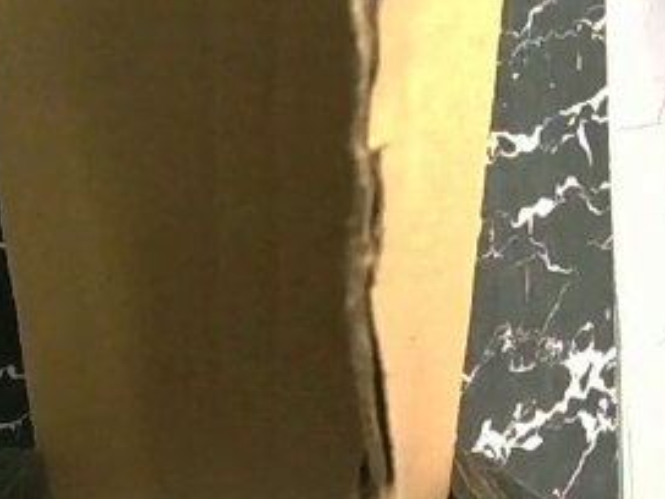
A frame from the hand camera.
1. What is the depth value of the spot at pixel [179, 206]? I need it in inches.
4.2 in
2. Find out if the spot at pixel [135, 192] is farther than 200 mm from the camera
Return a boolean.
False
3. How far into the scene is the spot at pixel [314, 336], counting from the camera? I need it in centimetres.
10.2 cm
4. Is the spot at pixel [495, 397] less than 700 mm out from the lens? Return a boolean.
True
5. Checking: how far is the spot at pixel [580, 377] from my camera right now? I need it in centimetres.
50.7 cm
